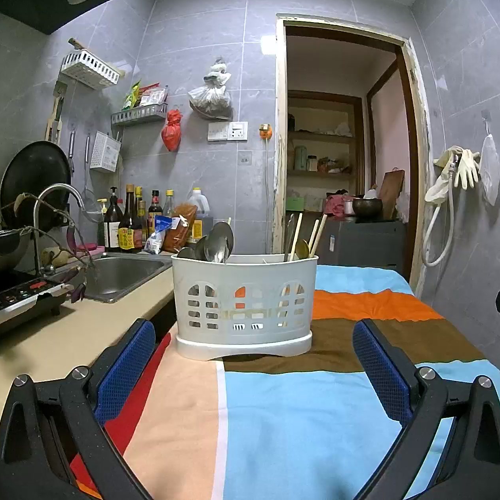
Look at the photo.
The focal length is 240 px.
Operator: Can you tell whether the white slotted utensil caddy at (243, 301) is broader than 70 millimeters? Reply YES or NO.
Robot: YES
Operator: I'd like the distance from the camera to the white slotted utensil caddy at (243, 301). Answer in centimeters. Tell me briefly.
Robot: The white slotted utensil caddy at (243, 301) sits 27.8 centimeters from the camera.
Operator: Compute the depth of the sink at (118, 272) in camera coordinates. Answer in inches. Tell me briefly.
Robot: The range from the camera to the sink at (118, 272) is 31.7 inches.
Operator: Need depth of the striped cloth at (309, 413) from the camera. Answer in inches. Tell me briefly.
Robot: The striped cloth at (309, 413) has a depth from the camera of 7.4 inches.
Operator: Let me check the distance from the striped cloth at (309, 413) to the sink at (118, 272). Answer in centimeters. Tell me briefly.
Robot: The 3D distance between the striped cloth at (309, 413) and the sink at (118, 272) comes to 82.7 centimeters.
